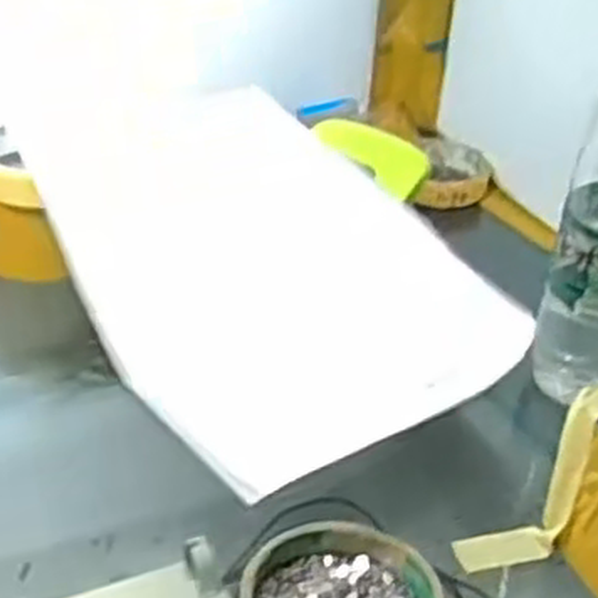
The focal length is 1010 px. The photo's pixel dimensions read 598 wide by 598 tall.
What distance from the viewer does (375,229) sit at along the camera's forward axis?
25.02 inches

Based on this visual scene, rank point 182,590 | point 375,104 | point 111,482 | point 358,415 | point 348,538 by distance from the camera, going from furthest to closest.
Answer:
1. point 375,104
2. point 111,482
3. point 182,590
4. point 358,415
5. point 348,538

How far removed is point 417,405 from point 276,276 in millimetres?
118

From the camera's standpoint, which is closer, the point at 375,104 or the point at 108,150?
the point at 108,150

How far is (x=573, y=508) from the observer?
1.481ft

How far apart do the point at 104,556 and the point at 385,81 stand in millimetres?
475

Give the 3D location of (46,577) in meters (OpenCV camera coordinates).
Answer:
(-0.168, 0.185, 0.664)

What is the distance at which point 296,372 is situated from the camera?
57.7 cm

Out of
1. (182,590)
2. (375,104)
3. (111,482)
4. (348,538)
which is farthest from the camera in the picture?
(375,104)

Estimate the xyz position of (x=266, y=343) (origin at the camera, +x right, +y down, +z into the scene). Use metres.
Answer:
(-0.019, 0.026, 0.586)

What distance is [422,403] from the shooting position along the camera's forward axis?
565mm

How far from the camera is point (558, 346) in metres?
0.570

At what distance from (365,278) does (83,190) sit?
18.8cm

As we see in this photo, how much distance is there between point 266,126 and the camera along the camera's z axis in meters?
0.727

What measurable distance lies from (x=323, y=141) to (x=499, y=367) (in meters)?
0.222

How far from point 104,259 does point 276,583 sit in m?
0.244

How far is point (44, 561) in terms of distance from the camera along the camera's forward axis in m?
0.667

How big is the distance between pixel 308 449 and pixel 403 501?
59.5 centimetres

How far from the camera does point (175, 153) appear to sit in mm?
687

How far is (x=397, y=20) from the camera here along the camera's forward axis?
87.5 cm

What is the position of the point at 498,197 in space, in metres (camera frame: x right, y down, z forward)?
(0.162, -0.082, 0.821)

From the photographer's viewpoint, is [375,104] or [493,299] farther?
[375,104]

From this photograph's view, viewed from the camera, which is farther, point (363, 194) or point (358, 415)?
point (363, 194)
